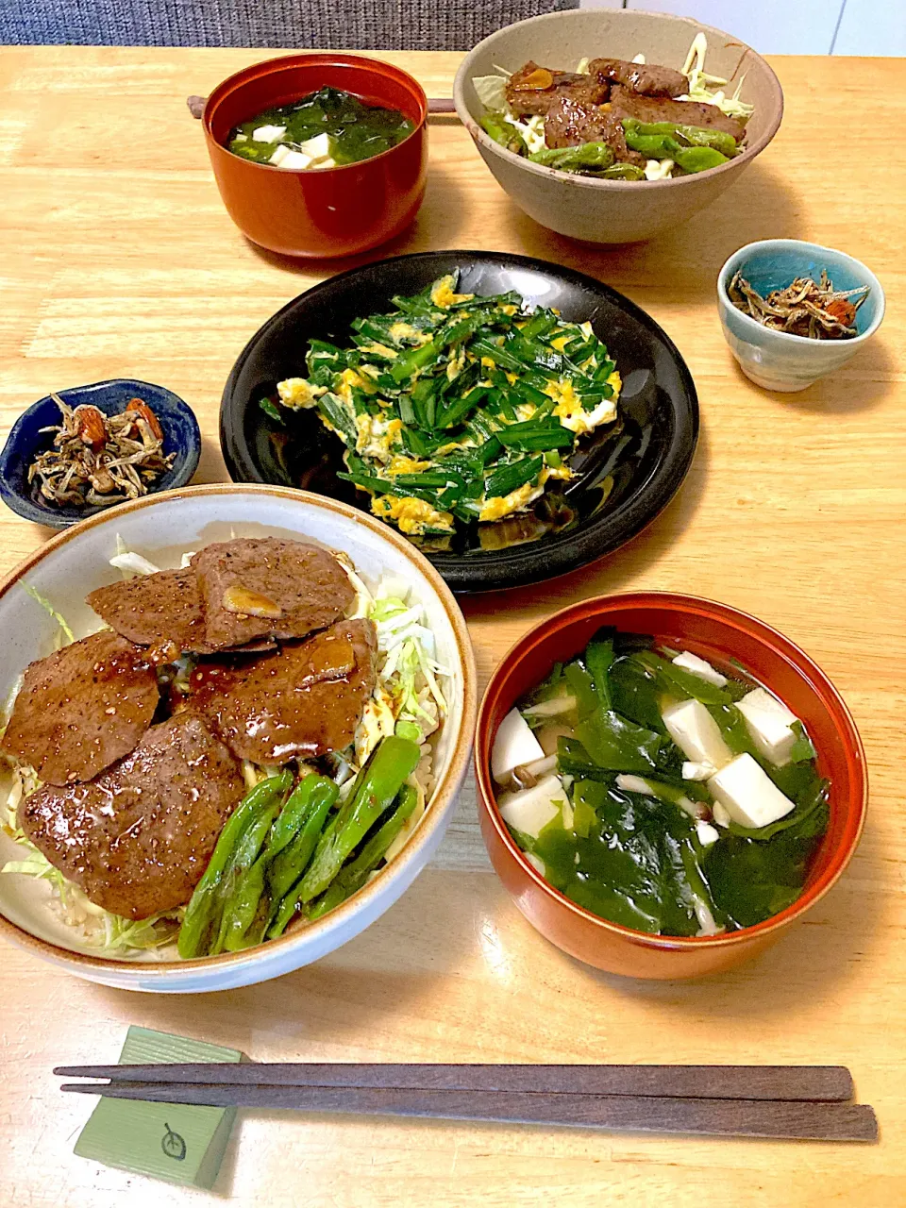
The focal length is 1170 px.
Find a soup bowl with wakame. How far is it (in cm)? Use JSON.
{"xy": [656, 802], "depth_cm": 35.1}
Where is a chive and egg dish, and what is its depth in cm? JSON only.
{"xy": [458, 405], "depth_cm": 48.2}
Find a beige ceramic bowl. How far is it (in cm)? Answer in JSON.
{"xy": [615, 197], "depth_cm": 49.7}
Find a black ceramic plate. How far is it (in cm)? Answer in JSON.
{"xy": [596, 458], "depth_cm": 47.0}
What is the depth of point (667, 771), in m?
0.358
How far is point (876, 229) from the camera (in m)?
0.578
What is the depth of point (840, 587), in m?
0.439
